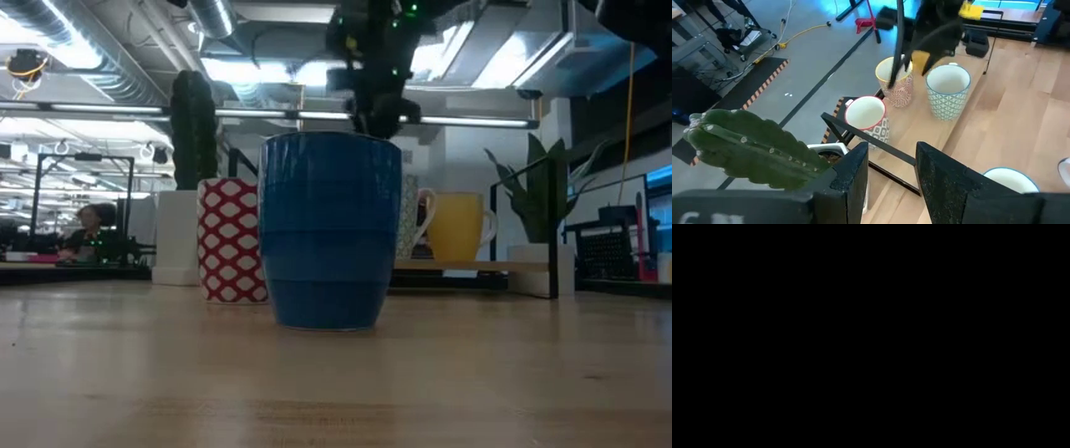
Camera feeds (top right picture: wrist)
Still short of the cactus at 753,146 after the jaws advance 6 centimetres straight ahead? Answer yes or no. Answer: yes
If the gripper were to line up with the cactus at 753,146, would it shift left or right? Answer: left
